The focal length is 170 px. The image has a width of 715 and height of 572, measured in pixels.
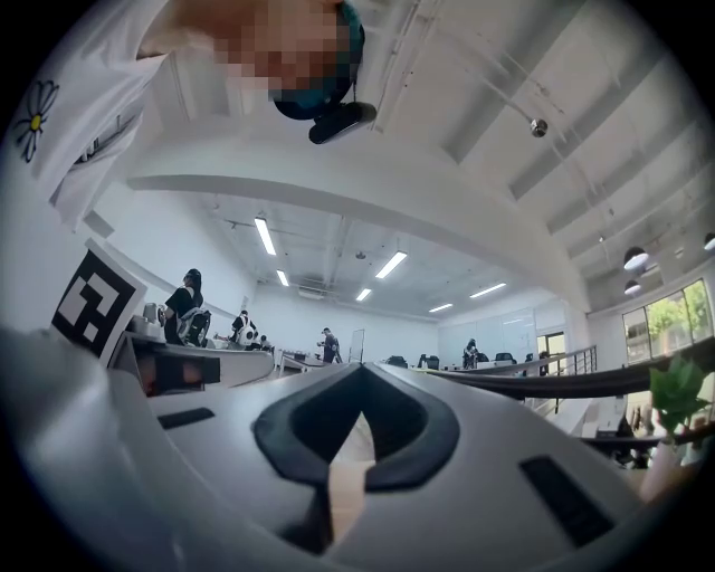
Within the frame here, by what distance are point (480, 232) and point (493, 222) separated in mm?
411

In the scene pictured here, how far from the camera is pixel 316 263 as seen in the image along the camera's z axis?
481.1cm

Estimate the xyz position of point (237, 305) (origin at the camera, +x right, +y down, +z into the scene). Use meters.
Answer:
(-3.706, 0.674, 4.396)

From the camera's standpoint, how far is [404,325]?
19.729ft

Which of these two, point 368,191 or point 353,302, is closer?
point 368,191

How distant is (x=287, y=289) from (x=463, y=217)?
545.7 cm

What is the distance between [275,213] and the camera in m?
3.095

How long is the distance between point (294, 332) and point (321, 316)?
1026 mm

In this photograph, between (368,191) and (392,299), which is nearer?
(368,191)

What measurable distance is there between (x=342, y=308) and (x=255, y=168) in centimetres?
507.6

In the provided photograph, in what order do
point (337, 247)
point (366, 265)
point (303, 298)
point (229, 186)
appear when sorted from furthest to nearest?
point (303, 298)
point (366, 265)
point (337, 247)
point (229, 186)

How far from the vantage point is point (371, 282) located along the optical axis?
5.638 m

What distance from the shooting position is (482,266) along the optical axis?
13.269 ft

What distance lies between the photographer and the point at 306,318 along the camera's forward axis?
213.06 inches

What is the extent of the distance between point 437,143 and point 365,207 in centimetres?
166.0

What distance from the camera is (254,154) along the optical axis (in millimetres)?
1093

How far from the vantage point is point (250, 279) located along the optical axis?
16.540 feet

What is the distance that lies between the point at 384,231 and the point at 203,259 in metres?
3.993

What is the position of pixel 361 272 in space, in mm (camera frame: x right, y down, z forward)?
(20, -342, 5161)

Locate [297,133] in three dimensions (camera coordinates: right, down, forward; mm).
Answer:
(-625, -1485, 1290)

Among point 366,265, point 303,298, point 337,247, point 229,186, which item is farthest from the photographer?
point 303,298

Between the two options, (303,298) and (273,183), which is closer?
(273,183)

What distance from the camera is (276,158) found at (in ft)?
3.698
